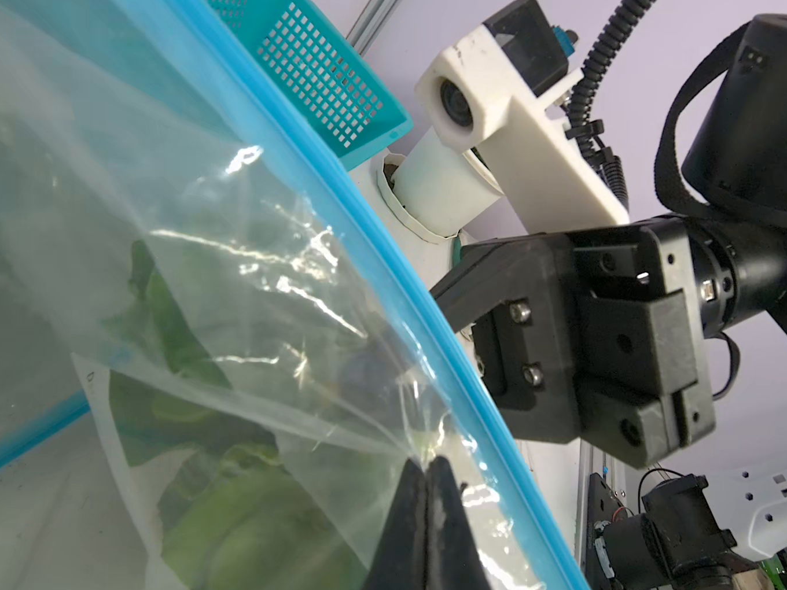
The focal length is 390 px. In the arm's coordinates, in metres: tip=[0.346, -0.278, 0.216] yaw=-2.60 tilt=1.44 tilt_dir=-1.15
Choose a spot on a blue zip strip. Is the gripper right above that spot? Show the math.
Blue zip strip: at (547, 551)
Where the gripper would land: (434, 479)
Gap right in the image ~ 0.027 m
Gap up in the image ~ -0.012 m
Image right, in the arm's axes = (cos(yaw), sin(yaw)) = (cos(-2.60), sin(-2.60)) = (-0.857, -0.516)
Image up, in the arm's axes = (-sin(yaw), cos(yaw)) = (0.516, -0.857)
Move = gap right * image right + gap up * image up = 0.027 * (-0.857, -0.516) + (-0.012) * (0.516, -0.857) = (-0.029, -0.004) m
New position = tip + move = (0.346, -0.278) + (-0.029, -0.004) = (0.317, -0.282) m
Distance to move = sqrt((-0.029)**2 + (-0.004)**2) = 0.029 m
Lined up (within 0.02 m)? 0.029 >= 0.02, so no
